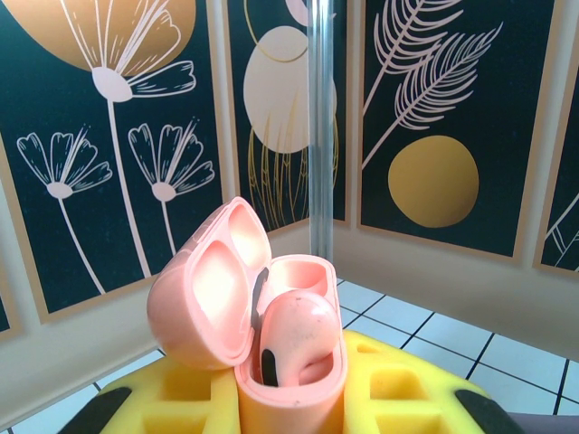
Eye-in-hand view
the open coral-pink charging case @ 217,298 observed depth = 7 cm
the surface at 217,160 z-depth = 65 cm
the surface at 310,304 distance to camera = 7 cm
Euclidean the surface at 242,275–the surface at 310,304 = 2 cm
the surface at 242,275/the surface at 220,168 closer to camera = the surface at 242,275
depth of the surface at 369,142 = 76 cm
the surface at 194,327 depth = 6 cm
range to the surface at 362,369 = 7 cm
